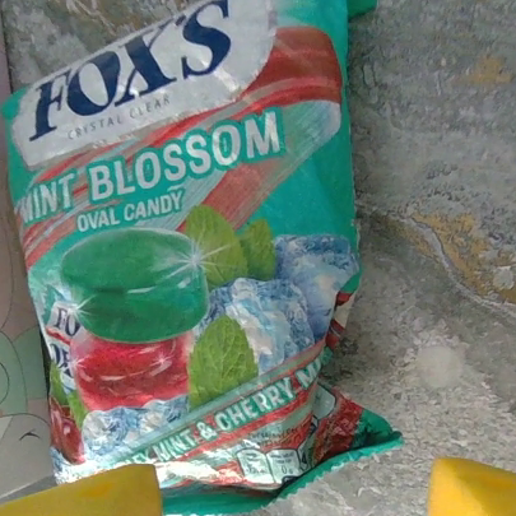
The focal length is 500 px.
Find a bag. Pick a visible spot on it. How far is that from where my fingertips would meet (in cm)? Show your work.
Where the fingertips would meet: pixel (295, 484), depth ≈ 9.3 cm
Bag: pixel (161, 258), depth ≈ 12.9 cm
Forward = object depth - fingertip depth = 12.9 - 9.3 = 3.6 cm
Right of the fingertips ≈ -3.4 cm
Down from the fingertips ≈ -4.5 cm
Distance = √(forward² + right² + down²) = √(3.6² + (-3.4)² + (-4.5)²) = 6.7 cm
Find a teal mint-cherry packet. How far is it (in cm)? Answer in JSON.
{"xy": [186, 259], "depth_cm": 12.5}
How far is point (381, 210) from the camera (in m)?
0.14
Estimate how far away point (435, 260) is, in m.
0.13
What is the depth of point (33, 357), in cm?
20.4
